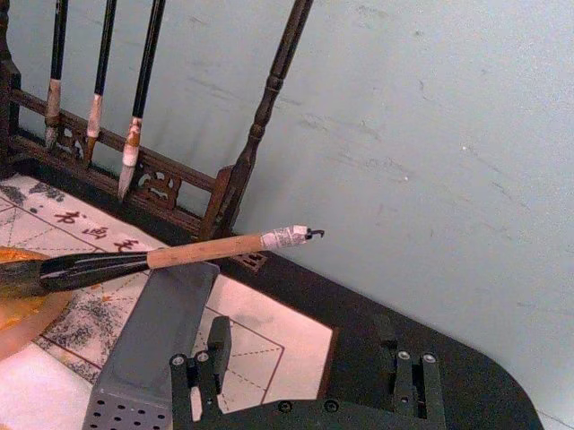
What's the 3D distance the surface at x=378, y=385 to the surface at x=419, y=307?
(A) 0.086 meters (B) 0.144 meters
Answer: (B) 0.144 meters
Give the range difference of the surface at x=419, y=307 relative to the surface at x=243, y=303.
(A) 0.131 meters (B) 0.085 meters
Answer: (B) 0.085 meters
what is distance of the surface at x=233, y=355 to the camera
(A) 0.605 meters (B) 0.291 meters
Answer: (B) 0.291 meters
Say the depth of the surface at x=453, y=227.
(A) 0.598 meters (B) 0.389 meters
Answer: (B) 0.389 meters
